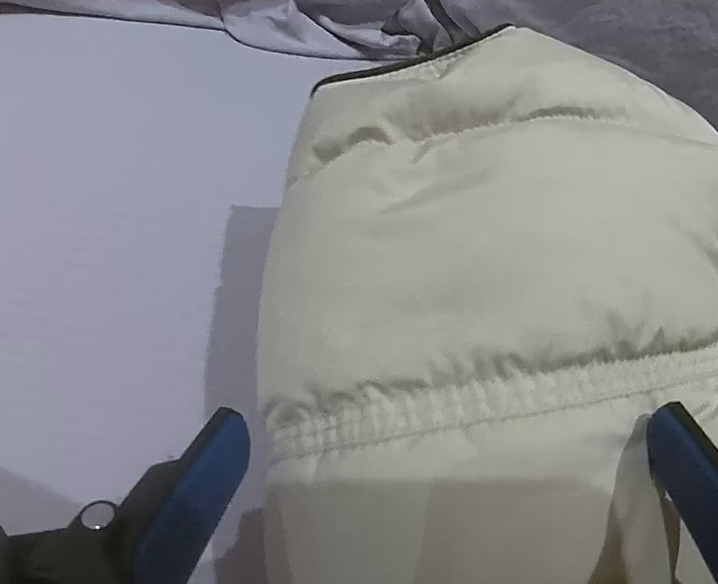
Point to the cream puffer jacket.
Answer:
(508, 254)

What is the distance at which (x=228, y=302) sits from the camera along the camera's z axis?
18.7 cm

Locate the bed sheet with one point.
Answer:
[18, 238]

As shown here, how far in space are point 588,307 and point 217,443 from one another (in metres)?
0.088

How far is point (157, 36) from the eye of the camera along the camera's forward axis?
24.7cm

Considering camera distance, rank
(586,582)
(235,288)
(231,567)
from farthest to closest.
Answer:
(235,288) > (231,567) > (586,582)

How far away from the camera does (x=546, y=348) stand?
102mm

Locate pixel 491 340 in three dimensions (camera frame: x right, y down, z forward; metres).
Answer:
(0.029, 0.011, 0.104)

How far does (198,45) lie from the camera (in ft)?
0.833

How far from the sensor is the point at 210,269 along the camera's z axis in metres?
0.191

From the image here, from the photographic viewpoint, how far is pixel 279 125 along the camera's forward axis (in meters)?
0.243

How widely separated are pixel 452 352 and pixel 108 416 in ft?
0.391

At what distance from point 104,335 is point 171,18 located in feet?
0.683

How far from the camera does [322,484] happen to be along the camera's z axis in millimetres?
104

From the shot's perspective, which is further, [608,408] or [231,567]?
[231,567]

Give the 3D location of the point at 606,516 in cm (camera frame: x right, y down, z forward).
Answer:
(5.1, 5.0, 8.8)

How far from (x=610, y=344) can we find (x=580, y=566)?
2.05 inches

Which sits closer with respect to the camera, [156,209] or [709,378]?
[709,378]

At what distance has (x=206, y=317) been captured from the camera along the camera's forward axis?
0.590 ft
